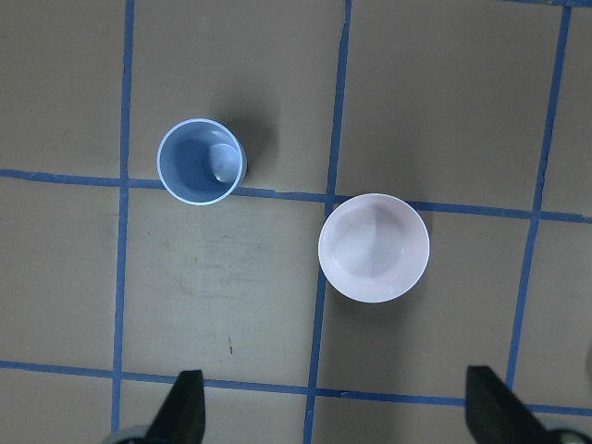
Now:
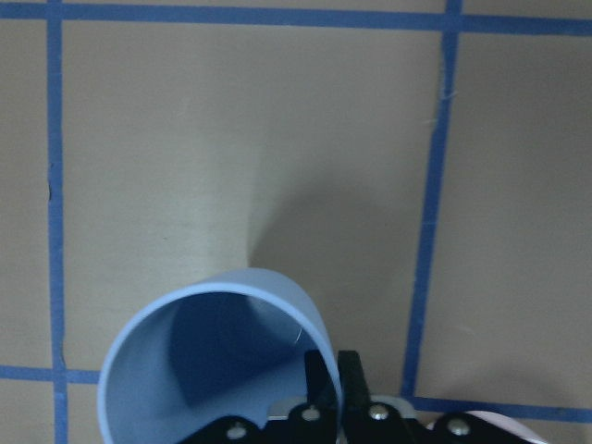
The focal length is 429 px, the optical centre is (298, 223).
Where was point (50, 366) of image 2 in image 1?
[118, 176]
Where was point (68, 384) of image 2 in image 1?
[129, 188]
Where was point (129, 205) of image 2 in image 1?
[170, 77]
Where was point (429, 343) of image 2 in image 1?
[339, 160]
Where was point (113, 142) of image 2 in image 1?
[162, 40]
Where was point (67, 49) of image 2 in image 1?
out of view
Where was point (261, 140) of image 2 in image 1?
[246, 40]
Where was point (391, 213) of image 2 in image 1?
[318, 83]
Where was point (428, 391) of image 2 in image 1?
[339, 188]
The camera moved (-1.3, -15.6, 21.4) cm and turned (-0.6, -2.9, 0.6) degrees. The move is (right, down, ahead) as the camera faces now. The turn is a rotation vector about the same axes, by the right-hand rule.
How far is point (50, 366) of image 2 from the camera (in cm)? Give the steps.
Match in image 1: (118, 176)
Lens distortion: small
Corrected for the turn = (118, 176) rotated by (0.6, 2.9, -0.6) degrees = (142, 174)
Disparity in y = 174 - 366 = -192 px
Pixels from centre = 174 - 223 = -49 px
Depth = (focal length * move down - pixels from centre * move ahead) / disparity = (429 * (-15.6) - (-49) * 21.4) / (-192) = (-6692.4 - (-1048.6)) / (-192) = -5643.8 / (-192) = 29.4 cm
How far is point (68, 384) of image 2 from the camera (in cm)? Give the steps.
Match in image 1: (129, 188)
Lens distortion: small
Corrected for the turn = (129, 188) rotated by (0.6, 2.9, -0.6) degrees = (153, 186)
Disparity in y = 186 - 384 = -198 px
Pixels from centre = 186 - 223 = -37 px
Depth = (focal length * move down - pixels from centre * move ahead) / disparity = (429 * (-15.6) - (-37) * 21.4) / (-198) = (-6692.4 - (-791.8)) / (-198) = -5900.6 / (-198) = 29.8 cm
